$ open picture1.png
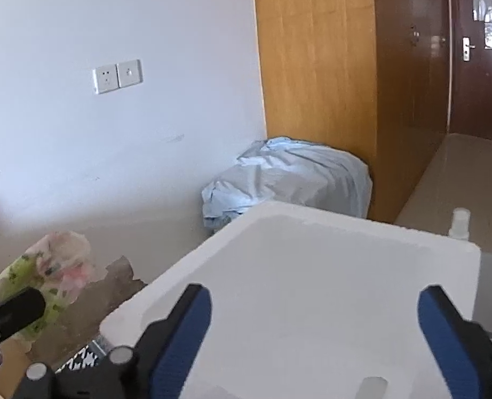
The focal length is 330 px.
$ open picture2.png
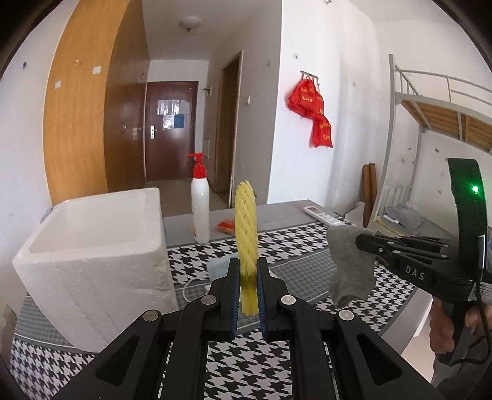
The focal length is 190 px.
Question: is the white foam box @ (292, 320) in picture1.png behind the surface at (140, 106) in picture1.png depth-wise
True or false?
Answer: False.

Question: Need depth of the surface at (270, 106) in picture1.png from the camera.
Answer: 157.9 cm.

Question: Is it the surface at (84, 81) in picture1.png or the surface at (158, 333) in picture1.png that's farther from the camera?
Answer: The surface at (84, 81) in picture1.png.

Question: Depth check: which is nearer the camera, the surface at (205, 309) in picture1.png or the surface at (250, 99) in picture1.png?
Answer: The surface at (205, 309) in picture1.png.

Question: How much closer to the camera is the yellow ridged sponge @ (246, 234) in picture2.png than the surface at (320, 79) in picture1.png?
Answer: 121.5 cm.

